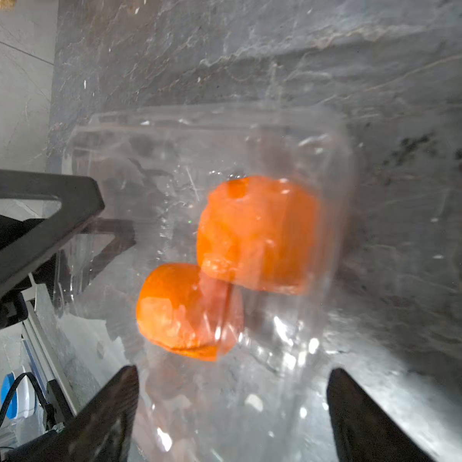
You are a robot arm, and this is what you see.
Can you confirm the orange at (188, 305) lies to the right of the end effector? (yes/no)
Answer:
No
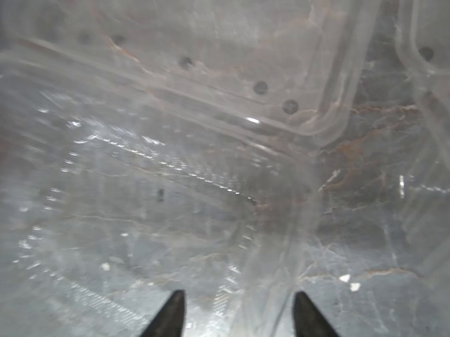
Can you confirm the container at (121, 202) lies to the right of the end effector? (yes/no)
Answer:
No
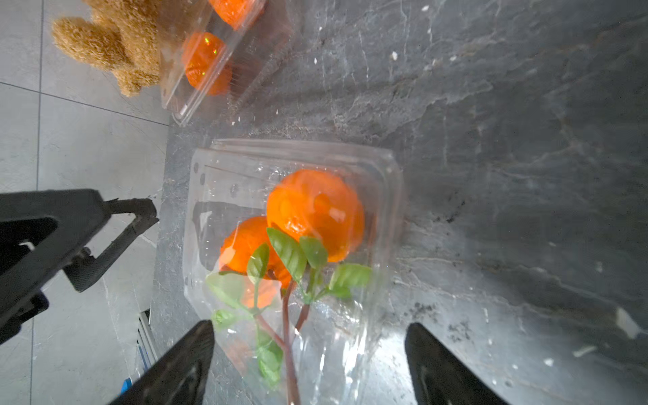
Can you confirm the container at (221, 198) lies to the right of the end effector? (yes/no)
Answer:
No
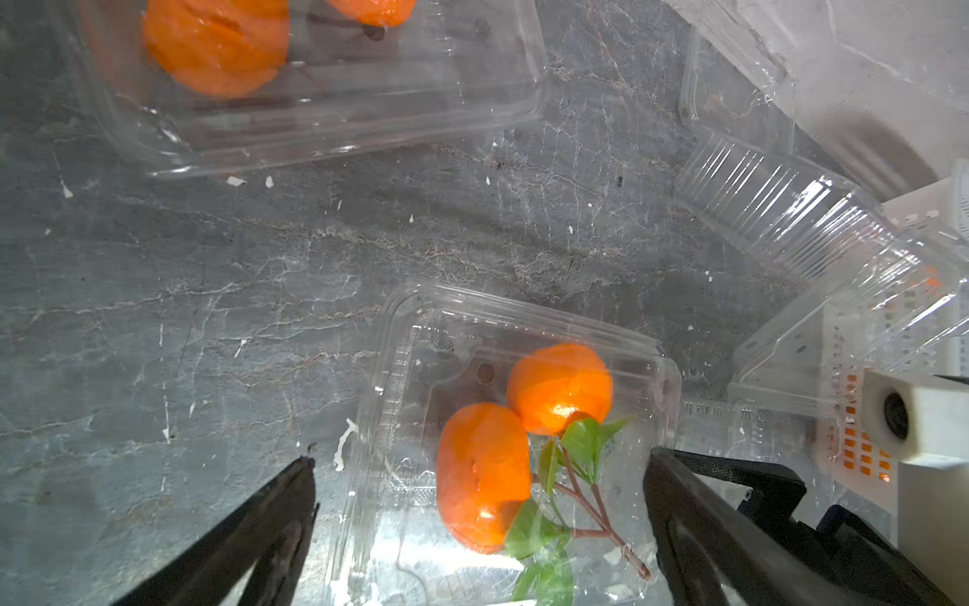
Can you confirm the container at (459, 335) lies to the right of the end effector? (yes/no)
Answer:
No
